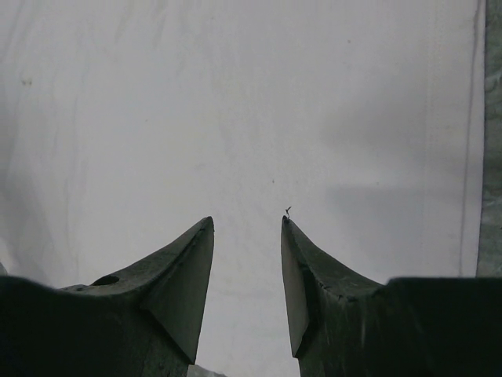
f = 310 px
Compared with the jaws, the cloth at (x=158, y=115) is off to the left.
From the look of it, the cloth at (x=158, y=115) is 27.3 cm from the camera.
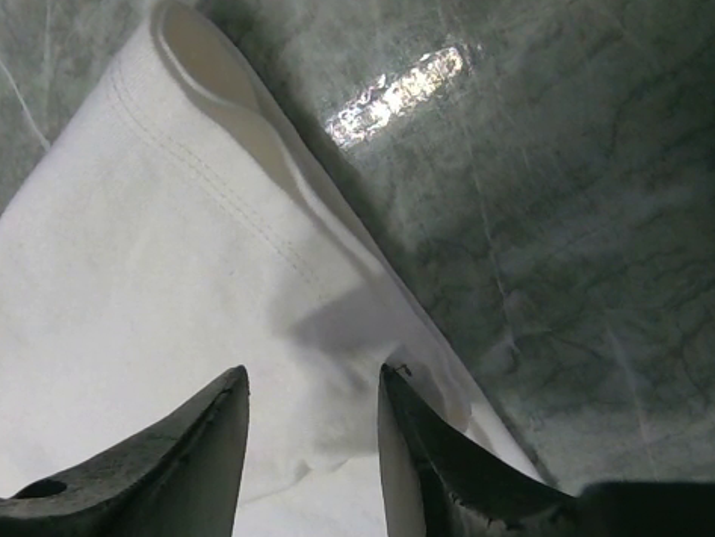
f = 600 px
Compared with the jaws, the cream-white cloth at (x=177, y=245) is off to the left.
From the look of it, the cream-white cloth at (x=177, y=245) is 15.3 cm from the camera.
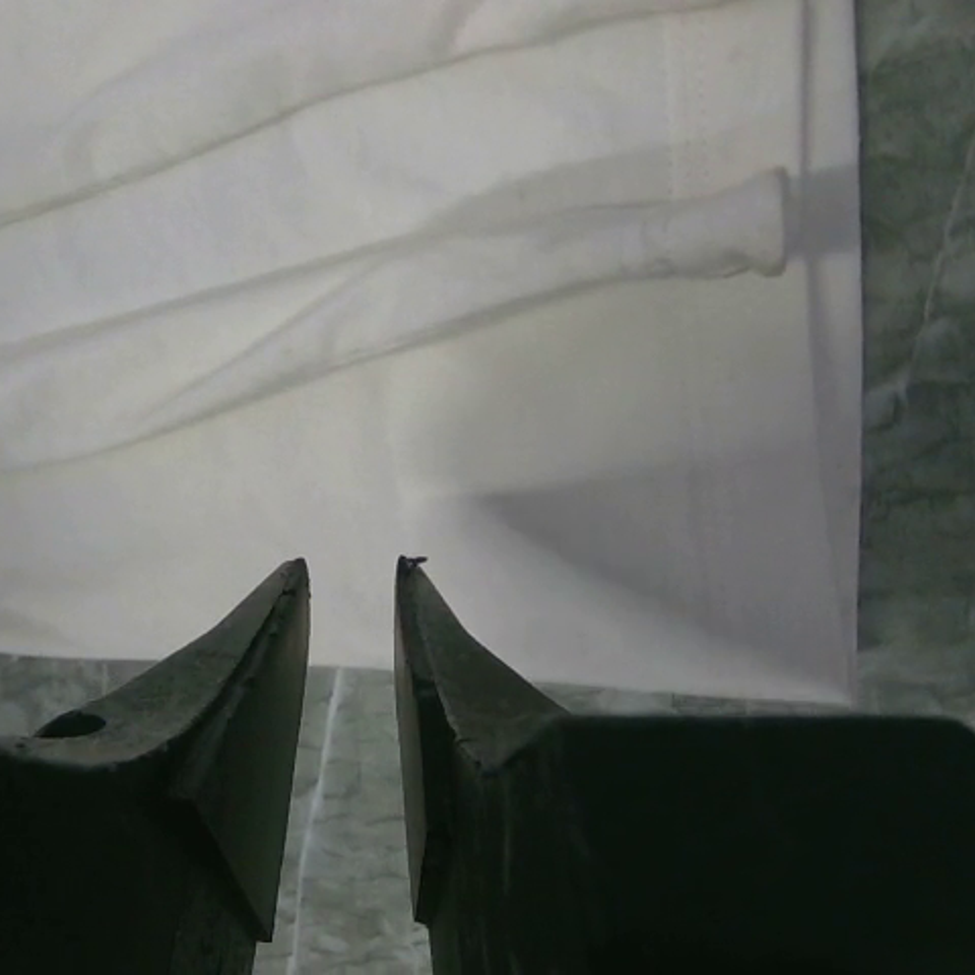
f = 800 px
Compared with the jaws, the cream-white cloth at (x=124, y=305) is off to the left.
From the look of it, the cream-white cloth at (x=124, y=305) is 19.5 cm from the camera.
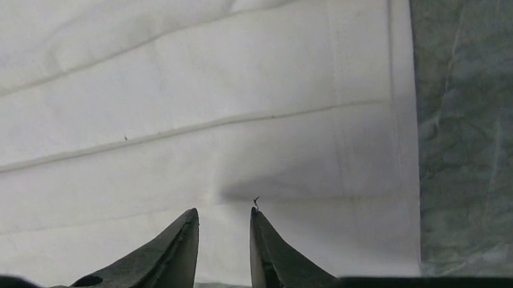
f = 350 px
Compared with the jaws, the cream-white cloth at (x=119, y=96) is off to the left.
From the look of it, the cream-white cloth at (x=119, y=96) is 16.8 cm from the camera.
